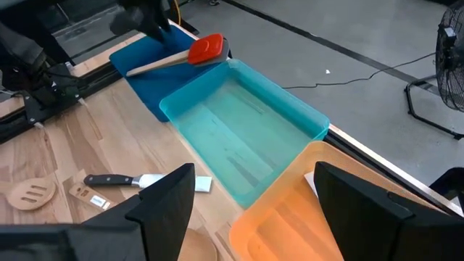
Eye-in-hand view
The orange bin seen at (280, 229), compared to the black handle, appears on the right side in the image.
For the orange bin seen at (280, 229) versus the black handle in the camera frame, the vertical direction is down.
